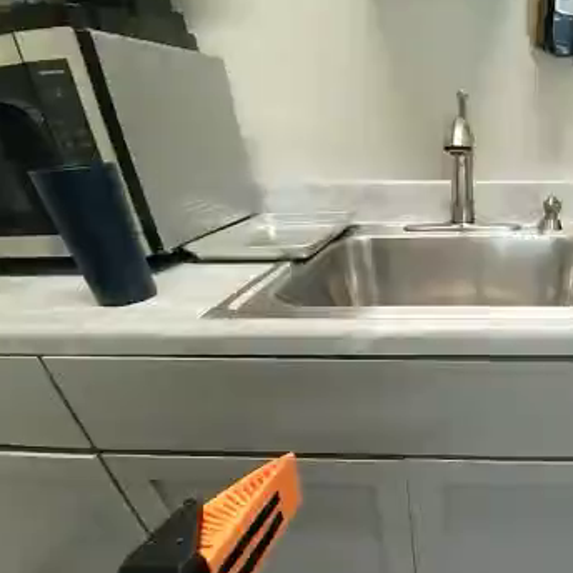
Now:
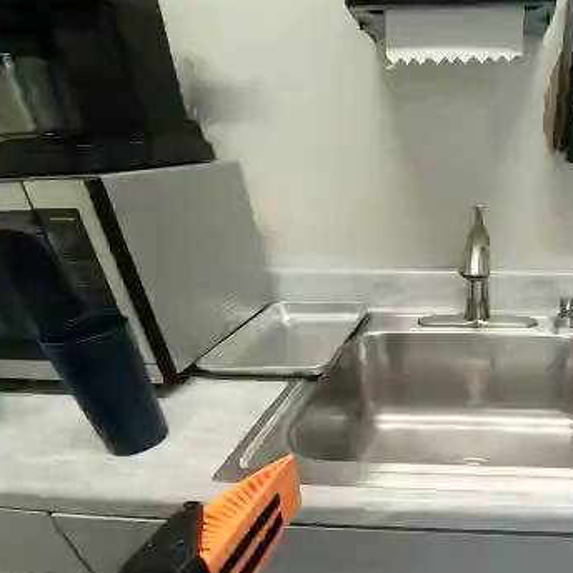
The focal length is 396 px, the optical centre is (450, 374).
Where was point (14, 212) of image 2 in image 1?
[5, 70]
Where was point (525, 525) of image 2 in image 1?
[505, 348]
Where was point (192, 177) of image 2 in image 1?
[176, 58]
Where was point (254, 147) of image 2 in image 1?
[238, 49]
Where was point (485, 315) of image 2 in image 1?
[470, 219]
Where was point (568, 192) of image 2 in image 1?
[551, 90]
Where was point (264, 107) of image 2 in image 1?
[246, 5]
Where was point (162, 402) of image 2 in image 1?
[150, 271]
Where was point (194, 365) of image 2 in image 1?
[180, 248]
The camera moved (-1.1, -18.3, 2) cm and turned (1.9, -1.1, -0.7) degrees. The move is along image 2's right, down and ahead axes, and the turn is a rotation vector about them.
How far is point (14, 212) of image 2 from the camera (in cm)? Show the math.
In image 1: (5, 70)
Lens distortion: too large to triangulate
Depth by eye: about 47.7 cm
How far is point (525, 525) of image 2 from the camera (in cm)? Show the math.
In image 1: (505, 348)
Lens distortion: small
Without the rotation = (505, 348) rotated by (-1.9, 1.1, 0.7) degrees = (513, 362)
Parallax in y = 362 - 525 = -163 px
Pixels from centre = 362 - 374 = -12 px
Depth = (focal length * move down - pixels from centre * move ahead) / parallax = (396 * (-18.3) - (-12) * 2) / (-163) = (-7246.8 - (-24)) / (-163) = -7222.8 / (-163) = 44.3 cm
